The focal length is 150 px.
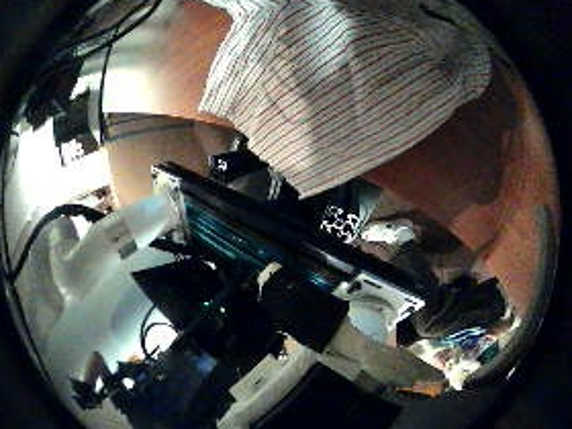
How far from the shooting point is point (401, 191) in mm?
88

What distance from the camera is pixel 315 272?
0.225 meters

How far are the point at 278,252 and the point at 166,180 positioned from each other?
0.281 metres

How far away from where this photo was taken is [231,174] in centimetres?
28.2

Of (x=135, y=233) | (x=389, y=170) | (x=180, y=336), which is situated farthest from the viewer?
(x=135, y=233)

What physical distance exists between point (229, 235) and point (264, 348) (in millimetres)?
234

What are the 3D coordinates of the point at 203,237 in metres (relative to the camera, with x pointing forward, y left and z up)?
(0.316, 0.186, -0.053)

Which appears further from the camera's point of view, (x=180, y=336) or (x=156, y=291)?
(x=156, y=291)

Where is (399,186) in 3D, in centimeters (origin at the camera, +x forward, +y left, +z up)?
(8.7, -7.5, 1.8)

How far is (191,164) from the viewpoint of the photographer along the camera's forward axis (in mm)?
1212

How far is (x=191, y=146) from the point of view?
1.119 meters

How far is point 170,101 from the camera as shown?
0.125 m

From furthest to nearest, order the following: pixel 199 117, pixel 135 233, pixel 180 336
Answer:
pixel 135 233, pixel 180 336, pixel 199 117

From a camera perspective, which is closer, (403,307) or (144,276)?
(403,307)

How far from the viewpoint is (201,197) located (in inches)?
10.35

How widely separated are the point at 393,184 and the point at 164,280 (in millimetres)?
428

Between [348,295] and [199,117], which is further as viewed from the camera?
[348,295]

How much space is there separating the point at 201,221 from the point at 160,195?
0.115 metres

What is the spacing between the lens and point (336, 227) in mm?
236

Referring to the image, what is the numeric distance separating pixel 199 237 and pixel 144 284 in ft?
0.544

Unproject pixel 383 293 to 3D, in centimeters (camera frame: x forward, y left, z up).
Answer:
(18.2, -13.8, -11.0)

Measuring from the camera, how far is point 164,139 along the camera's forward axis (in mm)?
1232

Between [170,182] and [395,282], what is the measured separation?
435 millimetres
